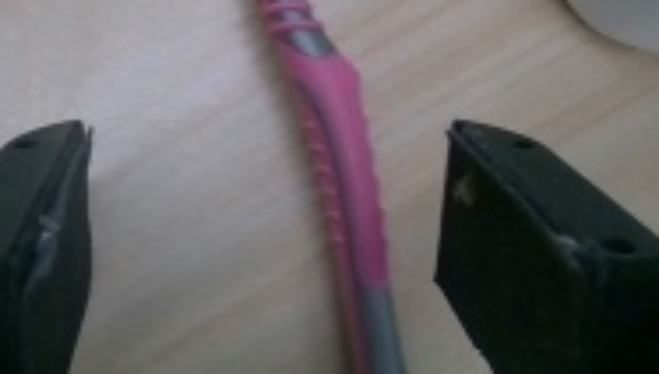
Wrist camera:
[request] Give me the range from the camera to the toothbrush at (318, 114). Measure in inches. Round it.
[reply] 5 in
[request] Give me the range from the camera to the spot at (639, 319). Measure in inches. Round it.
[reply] 3 in
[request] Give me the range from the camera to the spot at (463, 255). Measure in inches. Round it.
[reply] 4 in
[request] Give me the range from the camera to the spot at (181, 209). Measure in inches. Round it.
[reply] 5 in
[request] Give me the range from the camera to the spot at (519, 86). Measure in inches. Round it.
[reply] 6 in
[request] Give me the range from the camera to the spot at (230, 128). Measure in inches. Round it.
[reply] 5 in
